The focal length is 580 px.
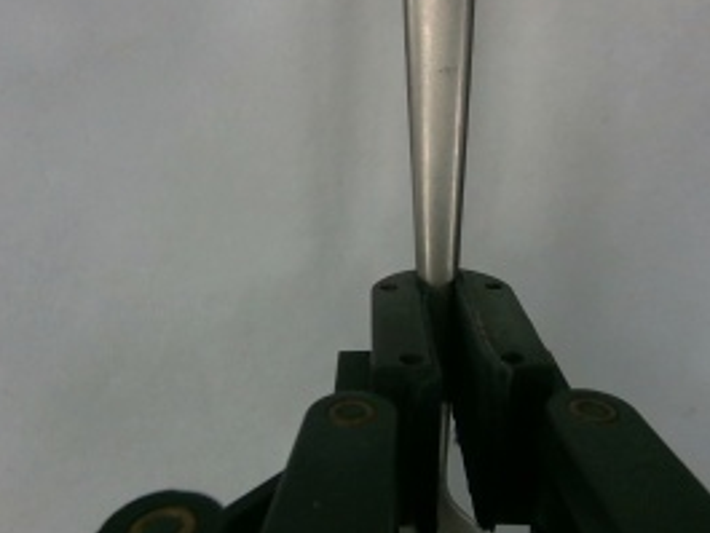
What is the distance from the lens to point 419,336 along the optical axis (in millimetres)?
83

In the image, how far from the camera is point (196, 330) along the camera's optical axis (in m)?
0.134

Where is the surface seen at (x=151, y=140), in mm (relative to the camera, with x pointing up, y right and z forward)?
(27, -44, 129)

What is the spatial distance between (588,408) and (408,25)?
0.187 ft

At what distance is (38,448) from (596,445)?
0.128m

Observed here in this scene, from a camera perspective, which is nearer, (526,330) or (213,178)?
(526,330)

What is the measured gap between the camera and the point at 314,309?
133mm

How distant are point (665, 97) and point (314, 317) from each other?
93 mm

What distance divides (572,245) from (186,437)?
10.0 centimetres

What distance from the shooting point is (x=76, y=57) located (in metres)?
0.127

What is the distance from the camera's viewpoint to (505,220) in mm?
130

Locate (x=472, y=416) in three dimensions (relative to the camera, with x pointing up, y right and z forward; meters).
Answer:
(-0.021, 0.017, 0.081)

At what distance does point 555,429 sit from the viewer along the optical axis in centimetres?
6.5

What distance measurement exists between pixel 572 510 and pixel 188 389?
0.320ft

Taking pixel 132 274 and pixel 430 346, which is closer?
pixel 430 346

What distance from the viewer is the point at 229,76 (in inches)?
5.00

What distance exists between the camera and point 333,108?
0.418 feet

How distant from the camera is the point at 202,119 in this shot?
0.421 feet

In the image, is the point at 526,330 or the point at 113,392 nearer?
the point at 526,330

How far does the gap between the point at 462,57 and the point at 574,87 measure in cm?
5.6

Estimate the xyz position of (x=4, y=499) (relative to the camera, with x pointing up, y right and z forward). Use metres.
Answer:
(-0.055, -0.082, 0.140)
